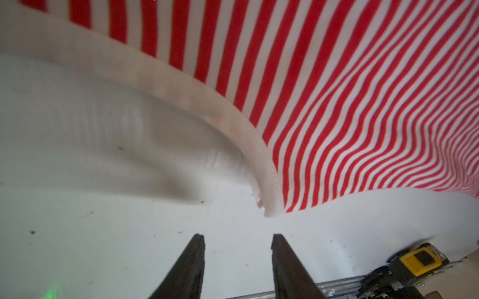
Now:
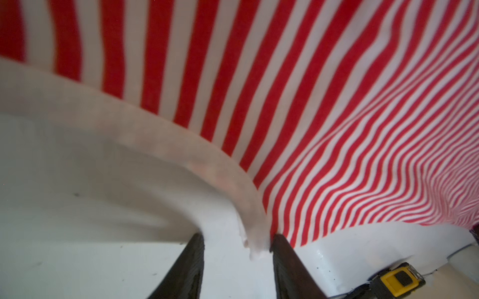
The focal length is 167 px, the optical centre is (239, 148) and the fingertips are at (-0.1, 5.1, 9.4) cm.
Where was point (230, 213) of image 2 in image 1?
[243, 172]
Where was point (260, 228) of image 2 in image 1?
[272, 187]
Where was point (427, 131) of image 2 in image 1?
[430, 87]
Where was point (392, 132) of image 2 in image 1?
[393, 89]
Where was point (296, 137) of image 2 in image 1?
[296, 92]
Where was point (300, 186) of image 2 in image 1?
[306, 145]
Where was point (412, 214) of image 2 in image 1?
[423, 178]
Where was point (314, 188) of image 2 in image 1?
[320, 147]
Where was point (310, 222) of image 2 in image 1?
[320, 184]
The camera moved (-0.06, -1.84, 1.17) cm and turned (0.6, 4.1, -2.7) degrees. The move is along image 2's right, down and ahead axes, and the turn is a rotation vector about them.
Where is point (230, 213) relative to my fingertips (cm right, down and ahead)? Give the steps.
Same point in image 1: (243, 172)
Lens distortion: small
Corrected for the turn = (243, 172) rotated by (-0.6, -4.1, 2.7) degrees = (230, 174)
Parallax in y = 174 - 213 = -39 px
Pixels from centre = 174 - 148 = 26 px
Depth = (focal length × move down - pixels from centre × move ahead) / parallax = (167 × (-1.84) - 26 × 1.17) / (-39) = (-307.28 - 30.42) / (-39) = -337.7 / (-39) = 8.7 cm
Right of the camera ≈ -0.4 cm
Down from the camera ≈ 3.2 cm
Offset = (right, down, depth) - fingertips = (-0.4, 3.2, 8.7) - (-0.1, 5.1, 9.4) = (-0.3, -1.9, -0.7) cm
Between the fingers? no
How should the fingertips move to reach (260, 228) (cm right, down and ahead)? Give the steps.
Same point in image 1: (272, 187)
Lens distortion: small
Corrected for the turn = (272, 187) rotated by (-0.6, -4.1, 2.7) degrees = (258, 190)
Parallax in y = 190 - 228 = -38 px
Pixels from centre = 190 - 148 = 42 px
Depth = (focal length × move down - pixels from centre × move ahead) / parallax = (167 × (-1.84) - 42 × 1.17) / (-38) = (-307.28 - 49.14) / (-38) = -356.42 / (-38) = 9.4 cm
Right of the camera ≈ 1.2 cm
Down from the camera ≈ 4.2 cm
Offset = (right, down, depth) - fingertips = (1.2, 4.2, 9.4) - (-0.1, 5.1, 9.4) = (1.3, -0.9, 0.0) cm
Between the fingers? yes
